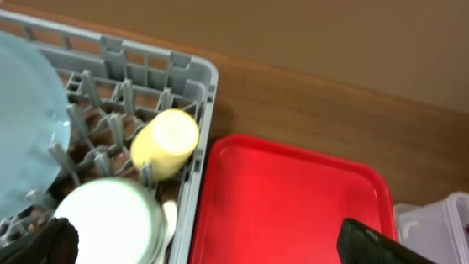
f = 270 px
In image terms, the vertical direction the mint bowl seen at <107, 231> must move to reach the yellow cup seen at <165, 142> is up.
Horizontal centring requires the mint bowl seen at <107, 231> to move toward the right.
